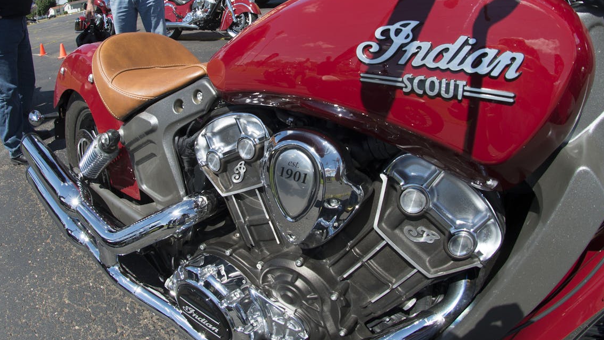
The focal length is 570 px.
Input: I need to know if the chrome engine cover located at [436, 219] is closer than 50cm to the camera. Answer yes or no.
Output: No.
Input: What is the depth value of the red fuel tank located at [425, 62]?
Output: The range from the camera to the red fuel tank located at [425, 62] is 92.1cm.
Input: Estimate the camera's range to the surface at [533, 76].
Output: The distance between the camera and the surface at [533, 76] comes out to 86.3cm.
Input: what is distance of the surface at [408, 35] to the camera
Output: The surface at [408, 35] has a depth from the camera of 93.7cm.
